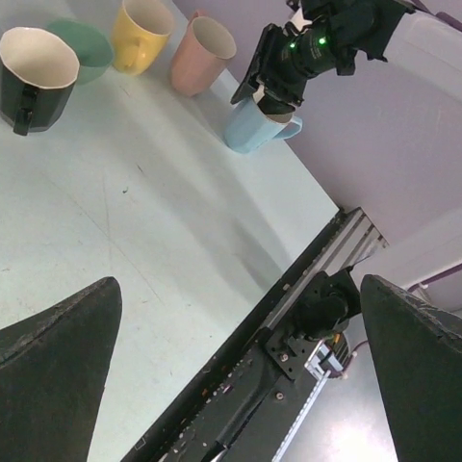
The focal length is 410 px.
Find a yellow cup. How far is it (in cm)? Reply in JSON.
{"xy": [143, 24], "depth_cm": 63.2}
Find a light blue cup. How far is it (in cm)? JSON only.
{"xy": [254, 127], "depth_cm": 67.2}
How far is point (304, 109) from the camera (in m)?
0.827
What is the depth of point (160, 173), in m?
0.628
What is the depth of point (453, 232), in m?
0.435
